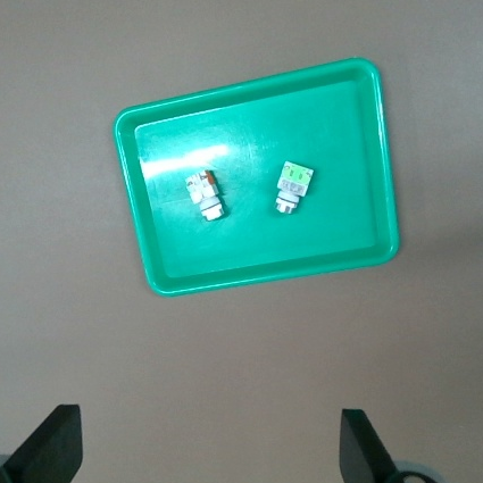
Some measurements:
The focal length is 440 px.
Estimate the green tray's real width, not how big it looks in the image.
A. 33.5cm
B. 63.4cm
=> A
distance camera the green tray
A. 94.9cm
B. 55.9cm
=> B
